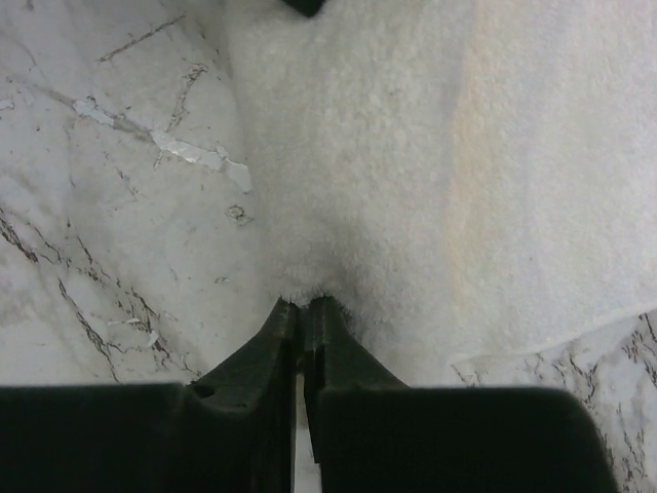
checking depth order, pixel 69,465 or the towel @ 507,154 nearer the camera?
1: pixel 69,465
2: the towel @ 507,154
1
What's the distance from my viewpoint to pixel 438,274?
1: 25.0 cm
2: 15.4 cm
3: 40.8 cm
2
how far apart the towel @ 507,154 and pixel 6,149
1: 37.5 cm
2: 17.2 cm
3: 81.8 cm
2
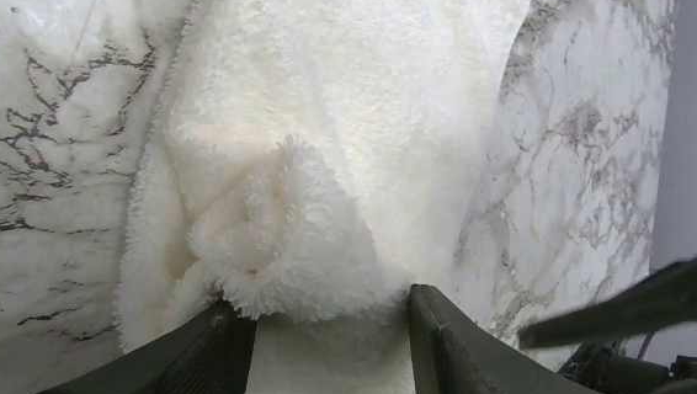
checking depth order, the small roll @ 286,235 or pixel 416,95 nearer the camera?
1: pixel 416,95
2: the small roll @ 286,235
2
What's the distance from my viewpoint to pixel 478,230?
1: 54.0 cm
2: 29.1 cm
2
how far apart the small roll @ 286,235 and pixel 461,164
1: 13.2 cm
2: 27.2 cm
1
